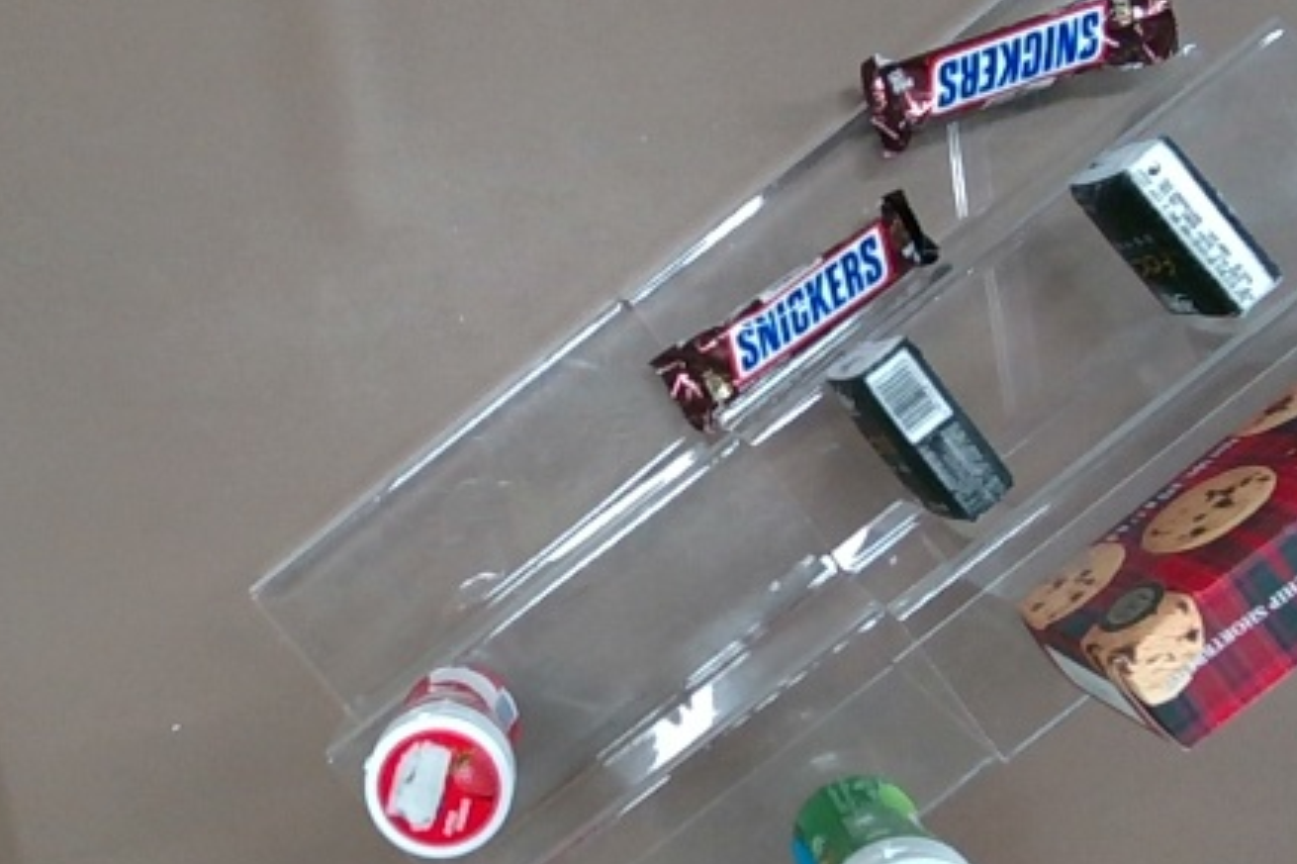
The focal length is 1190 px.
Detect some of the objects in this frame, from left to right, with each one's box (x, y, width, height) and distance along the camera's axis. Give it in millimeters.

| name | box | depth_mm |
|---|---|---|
| white bottle red lid | [365, 668, 154, 190] | 432 |
| chocolate candy bar | [650, 190, 288, 241] | 500 |
| chocolate candy bar | [828, 338, 184, 182] | 430 |
| chocolate candy bar | [1071, 137, 208, 181] | 422 |

